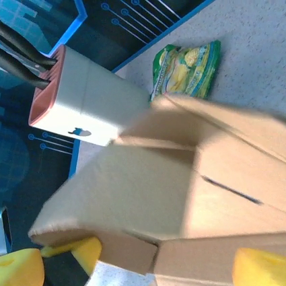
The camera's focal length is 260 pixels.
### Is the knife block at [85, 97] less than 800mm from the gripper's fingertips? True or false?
True

